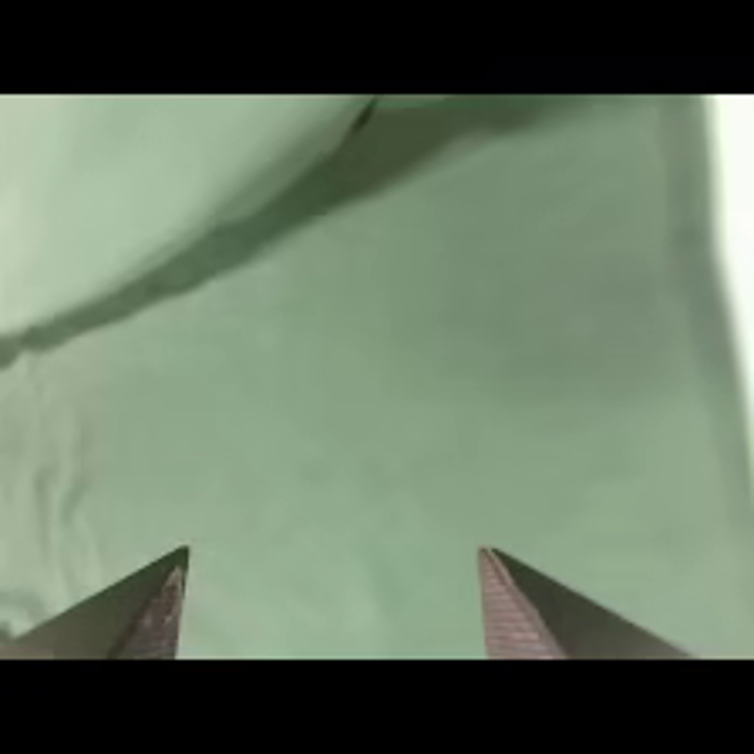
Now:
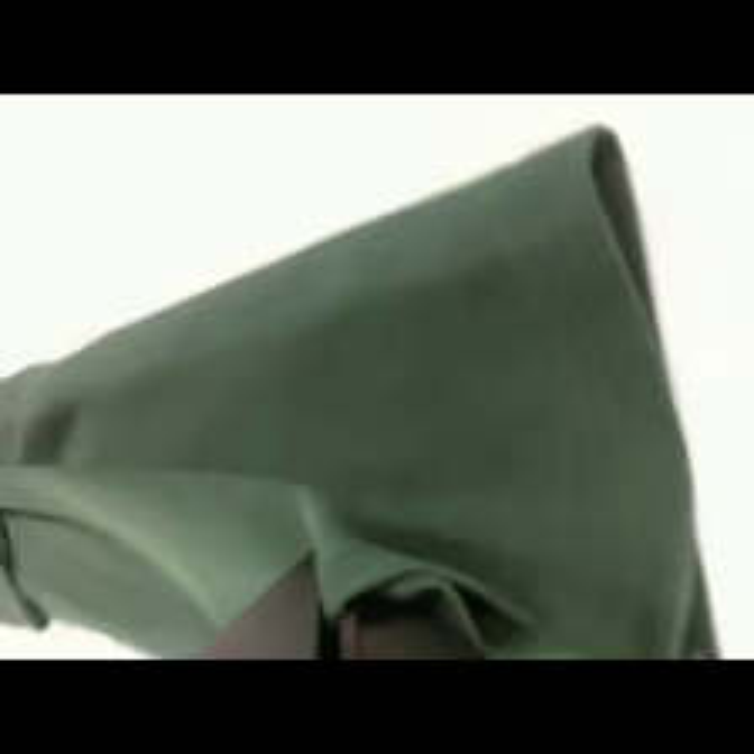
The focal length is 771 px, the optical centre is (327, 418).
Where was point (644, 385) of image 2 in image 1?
out of view
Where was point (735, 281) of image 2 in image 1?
out of view
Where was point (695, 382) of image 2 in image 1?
out of view
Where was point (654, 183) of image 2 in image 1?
out of view
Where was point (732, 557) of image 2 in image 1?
out of view
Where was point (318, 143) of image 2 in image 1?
out of view
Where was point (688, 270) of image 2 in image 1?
out of view
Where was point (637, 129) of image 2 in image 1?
out of view
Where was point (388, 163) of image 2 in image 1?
out of view
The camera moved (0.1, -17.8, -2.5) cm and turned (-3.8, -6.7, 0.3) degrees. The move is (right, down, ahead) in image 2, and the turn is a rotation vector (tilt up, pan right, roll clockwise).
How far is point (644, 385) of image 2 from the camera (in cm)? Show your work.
Match in image 1: out of view, so can't triangulate
Estimated depth ≈ 18.6 cm
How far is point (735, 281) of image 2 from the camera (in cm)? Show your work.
Match in image 1: out of view, so can't triangulate
Estimated depth ≈ 16.4 cm
